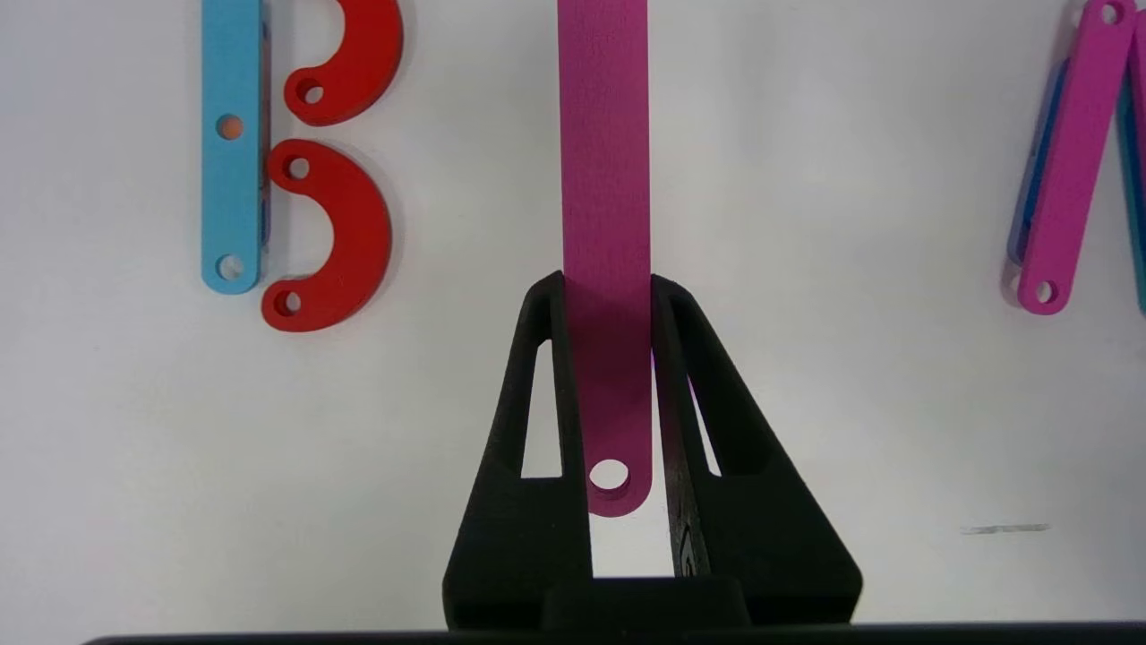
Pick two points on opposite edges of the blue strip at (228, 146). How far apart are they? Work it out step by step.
Real span ≈ 2.1 cm
Edge pixels: (202, 146), (264, 147)
Span in pixels = √((264 − 202)² + (147 − 146)²) = 62 px
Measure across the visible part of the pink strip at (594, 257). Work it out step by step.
Real span ≈ 1.7 cm
Edge pixels: (564, 258), (649, 257)
Span in pixels = √((649 − 564)² + (258 − 257)²) = 85 px
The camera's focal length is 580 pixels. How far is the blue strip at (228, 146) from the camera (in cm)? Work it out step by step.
Distance = focal length × real span / span in pixels = 580 × 2.1 / 62 = 19.6 cm
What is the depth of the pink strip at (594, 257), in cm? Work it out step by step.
Distance = focal length × real span / span in pixels = 580 × 1.7 / 85 = 11.6 cm
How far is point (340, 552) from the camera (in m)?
0.223
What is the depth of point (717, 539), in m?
0.071
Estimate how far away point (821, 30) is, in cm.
23.1
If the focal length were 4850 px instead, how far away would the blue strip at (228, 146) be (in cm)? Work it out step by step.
Distance = focal length × real span / span in pixels = 4850 × 2.1 / 62 = 164.3 cm
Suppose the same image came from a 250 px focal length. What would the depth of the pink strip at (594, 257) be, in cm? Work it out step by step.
Distance = focal length × real span / span in pixels = 250 × 1.7 / 85 = 5.0 cm
